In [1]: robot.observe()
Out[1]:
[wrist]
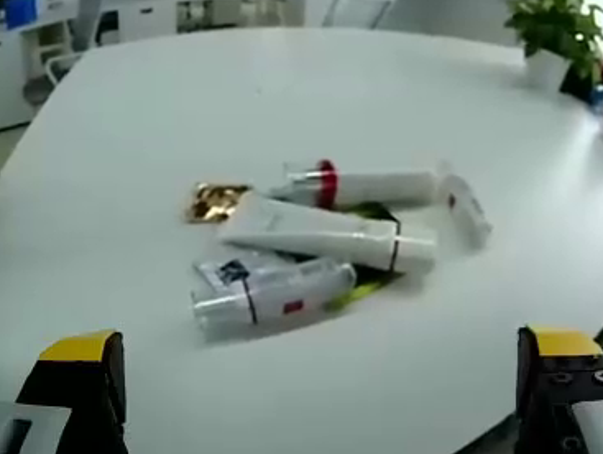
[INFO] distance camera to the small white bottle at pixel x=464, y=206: 343 millimetres.
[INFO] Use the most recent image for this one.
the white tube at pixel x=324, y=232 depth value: 301 millimetres.
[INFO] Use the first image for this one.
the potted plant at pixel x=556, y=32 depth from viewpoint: 681 millimetres.
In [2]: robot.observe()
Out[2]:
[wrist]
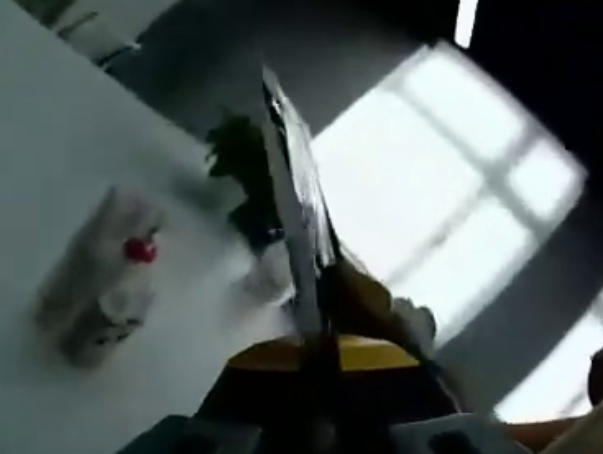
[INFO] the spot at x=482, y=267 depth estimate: 2226 millimetres.
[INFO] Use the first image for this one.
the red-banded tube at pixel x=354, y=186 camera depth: 351 millimetres.
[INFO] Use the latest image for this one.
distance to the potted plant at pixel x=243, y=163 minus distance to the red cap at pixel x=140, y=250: 698 millimetres.
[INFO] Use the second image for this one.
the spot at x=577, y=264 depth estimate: 2031 millimetres.
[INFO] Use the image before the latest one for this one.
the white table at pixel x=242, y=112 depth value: 527 millimetres.
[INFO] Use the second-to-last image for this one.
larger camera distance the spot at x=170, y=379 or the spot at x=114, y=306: The spot at x=114, y=306.
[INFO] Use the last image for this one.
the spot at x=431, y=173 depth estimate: 2418 millimetres.
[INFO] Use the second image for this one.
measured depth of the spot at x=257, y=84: 2732 millimetres.
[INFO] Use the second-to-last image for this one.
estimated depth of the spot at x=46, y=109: 527 millimetres.
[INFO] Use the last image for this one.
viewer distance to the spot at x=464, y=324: 2176 millimetres.
